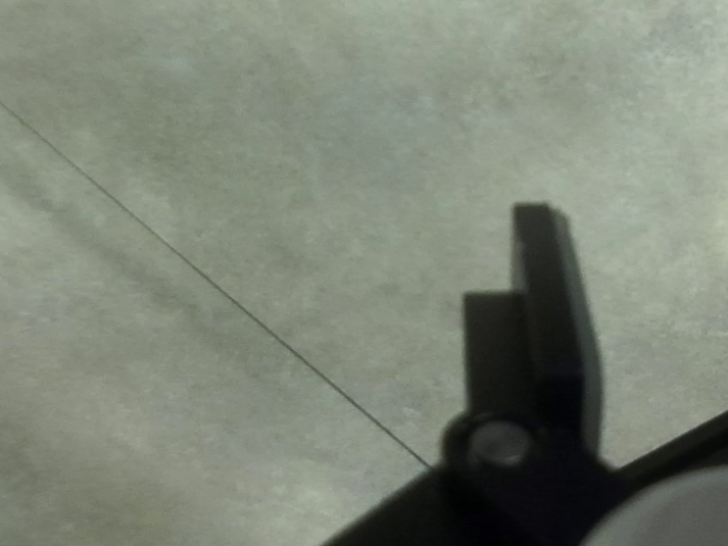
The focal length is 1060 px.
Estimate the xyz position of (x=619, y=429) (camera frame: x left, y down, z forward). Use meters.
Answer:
(-0.079, 0.049, 0.323)

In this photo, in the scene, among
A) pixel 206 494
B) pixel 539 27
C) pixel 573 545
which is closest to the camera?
pixel 573 545

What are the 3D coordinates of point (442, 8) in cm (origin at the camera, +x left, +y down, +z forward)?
(-1.8, -6.1, 24.2)

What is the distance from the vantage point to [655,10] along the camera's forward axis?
240mm

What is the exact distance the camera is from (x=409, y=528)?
0.105m

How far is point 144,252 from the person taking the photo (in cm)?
28.9

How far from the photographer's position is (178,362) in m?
0.312

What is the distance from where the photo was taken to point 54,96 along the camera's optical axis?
0.858 ft

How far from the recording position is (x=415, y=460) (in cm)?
33.4

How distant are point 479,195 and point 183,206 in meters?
0.077

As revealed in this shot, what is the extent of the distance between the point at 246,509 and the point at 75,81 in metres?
0.156

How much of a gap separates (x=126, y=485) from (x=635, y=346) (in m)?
0.165

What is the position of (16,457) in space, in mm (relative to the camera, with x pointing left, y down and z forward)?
(105, 56, 338)

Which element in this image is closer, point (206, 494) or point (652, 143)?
point (652, 143)

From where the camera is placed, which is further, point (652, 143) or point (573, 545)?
point (652, 143)

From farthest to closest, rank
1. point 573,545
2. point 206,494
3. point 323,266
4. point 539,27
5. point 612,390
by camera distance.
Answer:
point 206,494
point 612,390
point 323,266
point 539,27
point 573,545

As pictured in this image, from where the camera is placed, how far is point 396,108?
259 millimetres

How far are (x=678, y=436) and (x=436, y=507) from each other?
0.237 metres

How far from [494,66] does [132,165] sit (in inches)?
3.72

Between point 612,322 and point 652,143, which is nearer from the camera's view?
point 652,143

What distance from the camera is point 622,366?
30.8cm

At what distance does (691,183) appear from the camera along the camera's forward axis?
0.881ft

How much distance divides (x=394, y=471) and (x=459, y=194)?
0.105 m
